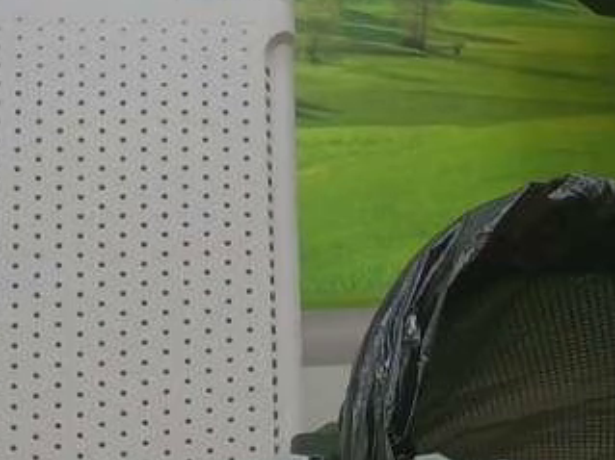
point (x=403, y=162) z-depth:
1.21 m
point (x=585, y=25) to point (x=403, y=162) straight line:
0.39 m
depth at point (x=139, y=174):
0.63 m
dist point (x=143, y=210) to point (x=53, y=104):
0.12 m
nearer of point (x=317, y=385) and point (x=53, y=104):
point (x=53, y=104)
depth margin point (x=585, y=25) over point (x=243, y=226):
0.64 m
